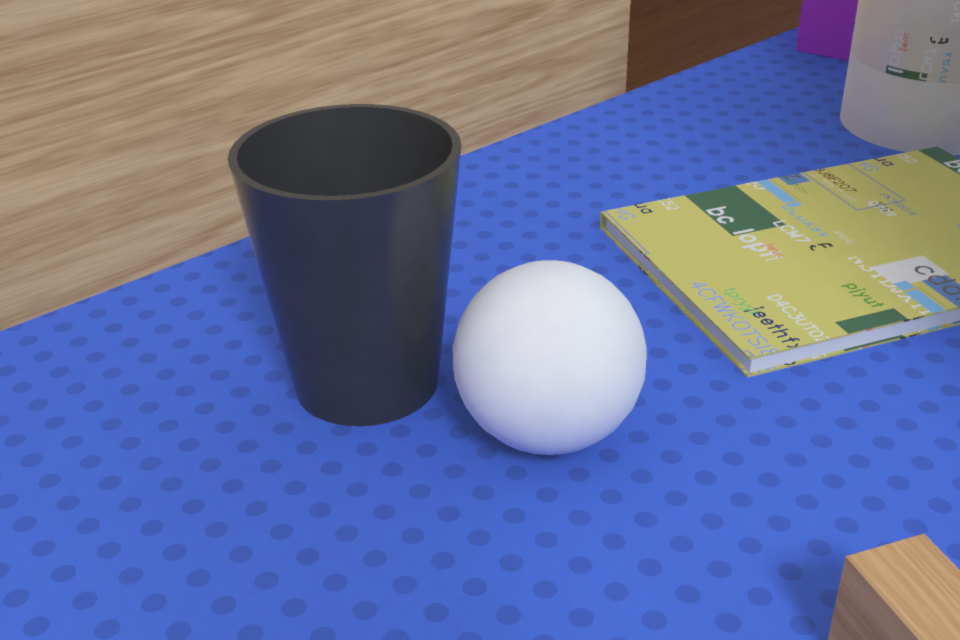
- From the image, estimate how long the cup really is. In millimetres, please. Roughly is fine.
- roughly 116 millimeters
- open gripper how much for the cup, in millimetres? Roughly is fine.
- roughly 67 millimeters
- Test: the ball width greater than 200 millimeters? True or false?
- false
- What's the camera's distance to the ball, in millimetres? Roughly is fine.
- roughly 355 millimeters
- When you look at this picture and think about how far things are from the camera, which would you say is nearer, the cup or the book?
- the cup
